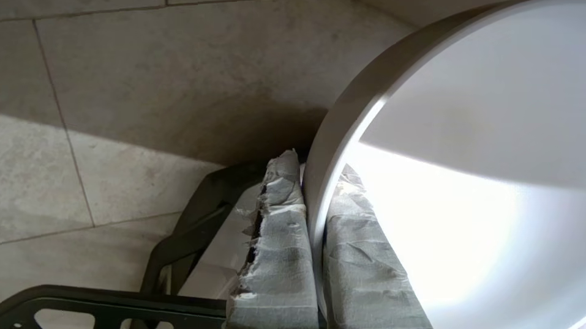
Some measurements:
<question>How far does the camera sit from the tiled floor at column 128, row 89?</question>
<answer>~0.611 m.</answer>
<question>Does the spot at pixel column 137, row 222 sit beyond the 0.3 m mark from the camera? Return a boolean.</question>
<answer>True</answer>
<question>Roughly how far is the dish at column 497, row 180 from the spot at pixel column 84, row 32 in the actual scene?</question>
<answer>~0.596 m.</answer>
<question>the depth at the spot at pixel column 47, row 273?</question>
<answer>~0.662 m.</answer>
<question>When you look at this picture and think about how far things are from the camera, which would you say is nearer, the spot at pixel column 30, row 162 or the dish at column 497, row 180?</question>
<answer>The dish at column 497, row 180.</answer>
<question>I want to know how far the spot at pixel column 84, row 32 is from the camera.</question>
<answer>~0.569 m.</answer>
